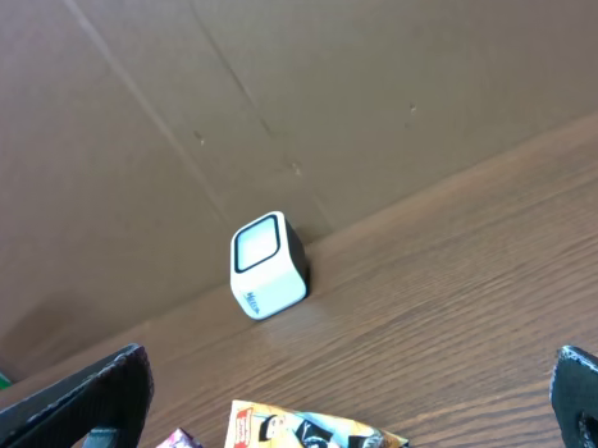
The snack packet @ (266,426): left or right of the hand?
Left
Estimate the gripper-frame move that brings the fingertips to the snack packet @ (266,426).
Left by 5.7 cm; down by 17.7 cm; forward by 12.5 cm
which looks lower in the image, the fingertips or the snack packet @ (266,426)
The snack packet @ (266,426)
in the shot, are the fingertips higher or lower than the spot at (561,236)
Lower
